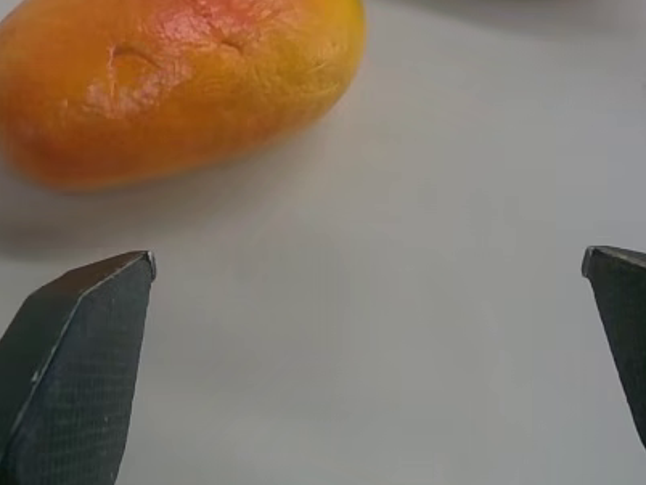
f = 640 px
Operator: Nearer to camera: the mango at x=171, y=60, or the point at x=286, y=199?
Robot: the mango at x=171, y=60
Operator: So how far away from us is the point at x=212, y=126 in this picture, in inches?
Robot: 5.4 in
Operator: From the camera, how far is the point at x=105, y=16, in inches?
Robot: 5.0 in
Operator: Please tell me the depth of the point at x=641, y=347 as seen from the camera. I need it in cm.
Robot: 8.7 cm
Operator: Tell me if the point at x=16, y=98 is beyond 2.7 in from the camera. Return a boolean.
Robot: true
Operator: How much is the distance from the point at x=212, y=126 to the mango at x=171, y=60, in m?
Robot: 0.017 m
